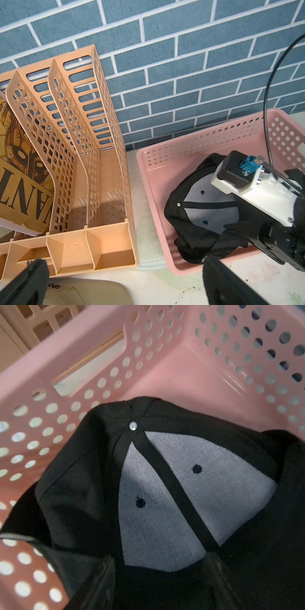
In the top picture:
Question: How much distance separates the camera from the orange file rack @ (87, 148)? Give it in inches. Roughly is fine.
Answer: 16 in

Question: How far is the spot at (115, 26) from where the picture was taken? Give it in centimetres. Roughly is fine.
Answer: 30 cm

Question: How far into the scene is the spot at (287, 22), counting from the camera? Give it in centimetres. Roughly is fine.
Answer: 38 cm

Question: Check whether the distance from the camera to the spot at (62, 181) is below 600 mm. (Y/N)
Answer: Y

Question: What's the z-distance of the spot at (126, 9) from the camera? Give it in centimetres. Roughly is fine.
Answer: 29 cm

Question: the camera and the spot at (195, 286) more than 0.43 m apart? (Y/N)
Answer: N

